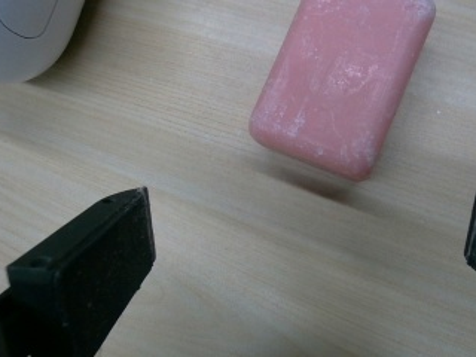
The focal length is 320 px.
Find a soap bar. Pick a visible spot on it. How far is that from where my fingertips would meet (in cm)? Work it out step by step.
Where the fingertips would meet: pixel (306, 197), depth ≈ 11.2 cm
Soap bar: pixel (344, 85), depth ≈ 12.1 cm
Forward = object depth - fingertip depth = 12.1 - 11.2 = 0.9 cm
Right of the fingertips ≈ 1.5 cm
Down from the fingertips ≈ -4.1 cm
Straight-line distance = √(forward² + right² + down²) = √(0.9² + 1.5² + (-4.1)²) = 4.5 cm
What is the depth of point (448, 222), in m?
0.138
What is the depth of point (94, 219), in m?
0.072
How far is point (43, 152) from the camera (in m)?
0.176
